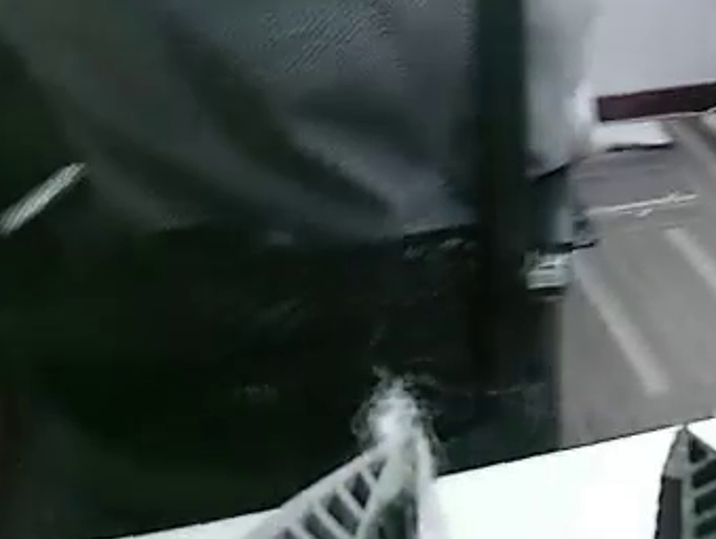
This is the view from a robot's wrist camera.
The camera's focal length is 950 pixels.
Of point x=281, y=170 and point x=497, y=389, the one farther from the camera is point x=497, y=389.
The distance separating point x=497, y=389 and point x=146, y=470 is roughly 30.3 centimetres.
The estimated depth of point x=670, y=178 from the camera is 208.4 centimetres.
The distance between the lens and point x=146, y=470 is 83.2 centimetres.
